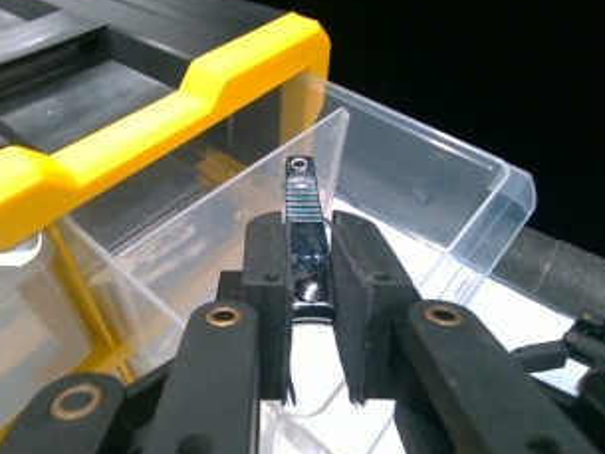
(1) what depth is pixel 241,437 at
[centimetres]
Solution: around 4.9 centimetres
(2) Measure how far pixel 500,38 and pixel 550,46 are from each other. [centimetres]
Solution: around 8.4 centimetres
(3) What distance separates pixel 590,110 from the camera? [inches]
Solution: around 33.7 inches
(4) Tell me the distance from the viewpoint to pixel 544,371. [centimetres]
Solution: around 32.5 centimetres
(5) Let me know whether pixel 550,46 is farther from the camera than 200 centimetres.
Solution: no
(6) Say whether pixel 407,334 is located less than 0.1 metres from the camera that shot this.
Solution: yes
